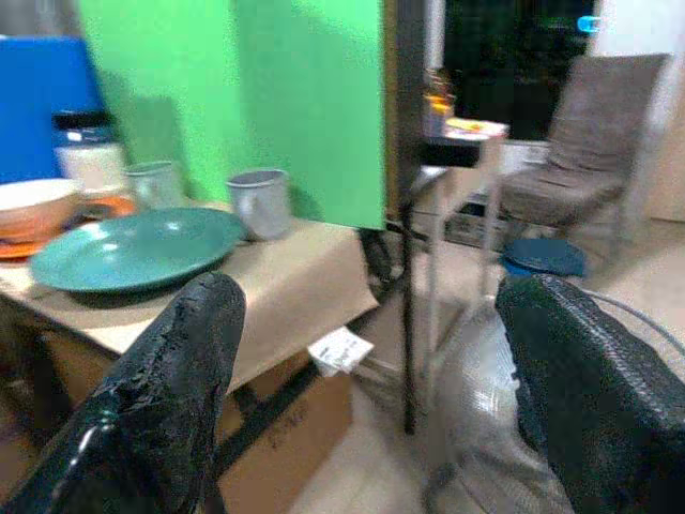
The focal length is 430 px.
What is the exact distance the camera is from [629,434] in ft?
0.197

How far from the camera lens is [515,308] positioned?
0.307 ft

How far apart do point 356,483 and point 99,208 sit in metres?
0.767

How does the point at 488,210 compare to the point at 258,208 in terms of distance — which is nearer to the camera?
the point at 258,208

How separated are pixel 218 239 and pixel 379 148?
22.6 cm

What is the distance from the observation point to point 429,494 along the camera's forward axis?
91.5 centimetres

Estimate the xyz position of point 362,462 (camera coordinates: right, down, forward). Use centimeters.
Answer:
(4.8, 48.3, 101.4)

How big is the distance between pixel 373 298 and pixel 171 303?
0.542 m

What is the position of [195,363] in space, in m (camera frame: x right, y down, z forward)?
(-0.025, 0.018, 0.073)

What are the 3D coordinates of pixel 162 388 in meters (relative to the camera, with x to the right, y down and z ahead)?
(-0.026, 0.019, 0.063)

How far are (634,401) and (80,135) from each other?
2.978 feet

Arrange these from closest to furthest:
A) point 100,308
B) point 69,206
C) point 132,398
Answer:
point 132,398, point 100,308, point 69,206

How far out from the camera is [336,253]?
21.42 inches

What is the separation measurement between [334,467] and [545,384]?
103.8 centimetres

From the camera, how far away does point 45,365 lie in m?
0.876

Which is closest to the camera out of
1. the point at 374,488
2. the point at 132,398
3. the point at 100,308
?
the point at 132,398

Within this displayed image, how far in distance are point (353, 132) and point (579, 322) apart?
502 millimetres

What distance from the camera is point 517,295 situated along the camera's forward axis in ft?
0.306

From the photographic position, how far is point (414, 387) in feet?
3.349

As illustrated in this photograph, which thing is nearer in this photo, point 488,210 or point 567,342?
point 567,342

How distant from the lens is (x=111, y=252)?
538 millimetres

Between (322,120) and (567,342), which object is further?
(322,120)

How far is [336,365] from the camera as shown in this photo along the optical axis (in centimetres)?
50.6
